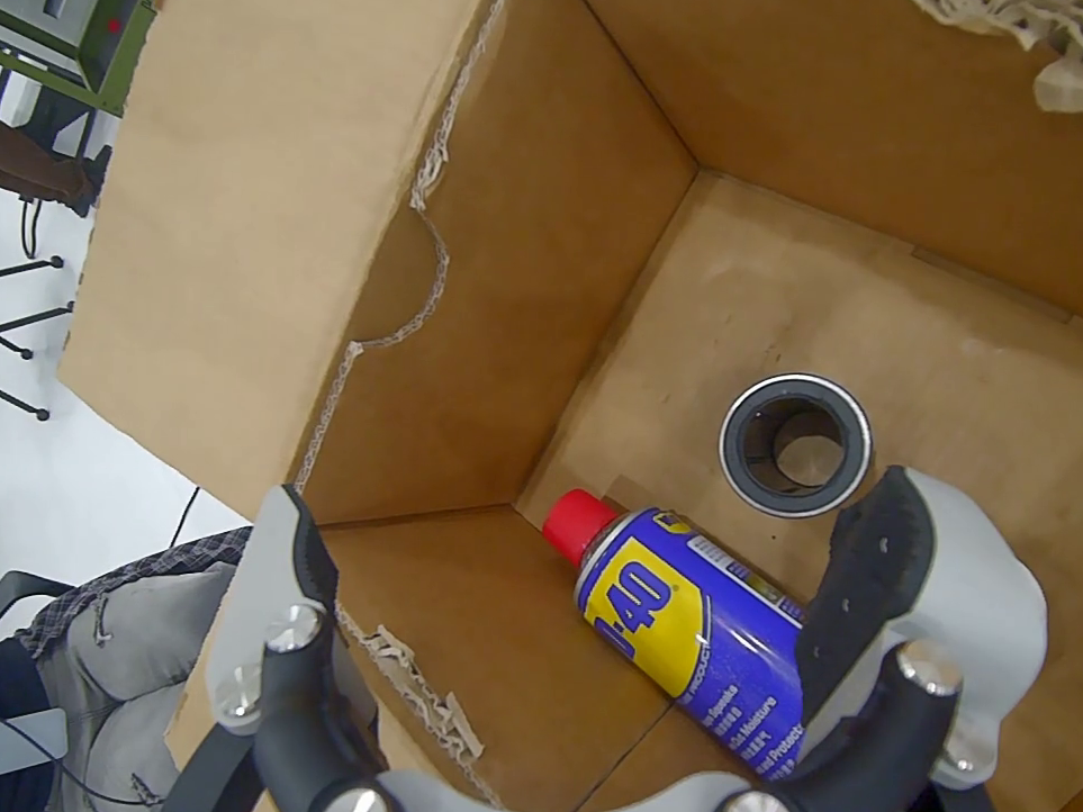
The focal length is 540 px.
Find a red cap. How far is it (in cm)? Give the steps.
Pixel: (578, 517)
Edges: (556, 548), (597, 497)
Size in pixels = √((597 − 556)² + (548 − 497)²) = 65 px
Physical size ≈ 3.2 cm
Depth = focal length × physical size / size in pixels = 540 × 3.2 / 65 = 26.6 cm
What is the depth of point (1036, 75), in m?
0.097
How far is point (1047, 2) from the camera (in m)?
0.087
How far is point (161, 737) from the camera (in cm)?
66.8
